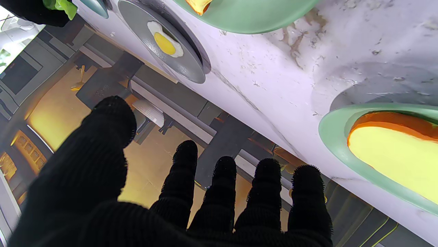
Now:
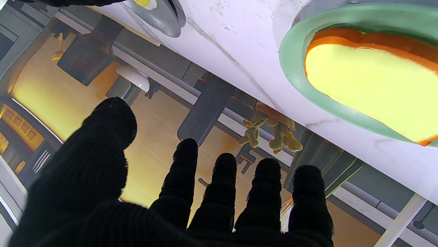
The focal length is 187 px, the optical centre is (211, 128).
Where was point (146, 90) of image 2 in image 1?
[161, 125]
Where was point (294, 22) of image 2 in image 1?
[340, 95]
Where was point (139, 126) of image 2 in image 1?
[151, 162]
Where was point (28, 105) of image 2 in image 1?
[42, 132]
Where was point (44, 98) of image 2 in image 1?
[59, 127]
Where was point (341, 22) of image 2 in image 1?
[405, 110]
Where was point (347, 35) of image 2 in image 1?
[414, 125]
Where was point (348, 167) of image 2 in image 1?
[380, 227]
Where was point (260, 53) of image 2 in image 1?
[290, 110]
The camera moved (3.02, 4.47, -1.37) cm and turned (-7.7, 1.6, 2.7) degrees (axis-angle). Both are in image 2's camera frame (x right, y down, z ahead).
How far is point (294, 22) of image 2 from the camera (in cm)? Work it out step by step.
Match in image 1: (340, 95)
Lens distortion: small
Corrected for the turn = (340, 95) rotated by (7.7, -1.6, -2.7) degrees = (335, 63)
Disparity in x = 335 - 294 = 41 px
Pixels from centre = 335 - 211 = 124 px
Depth = (focal length * move right - pixels from centre * move ahead) / disparity = (187 * 3.02 - 124 * (-1.37)) / 41 = (564.74 - (-169.88)) / 41 = 734.62 / 41 = 17.9 cm
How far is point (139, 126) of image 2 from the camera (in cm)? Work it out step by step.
Match in image 1: (151, 162)
Lens distortion: small
Corrected for the turn = (151, 162) rotated by (7.7, -1.6, -2.7) degrees = (147, 140)
Disparity in y = 140 - 126 = 14 px
Pixels from centre = 140 - 128 = 12 px
Depth = (focal length * move down - pixels from centre * move ahead) / disparity = (187 * 4.47 - 12 * (-1.37)) / 14 = (835.89 - (-16.44)) / 14 = 852.33 / 14 = 60.9 cm
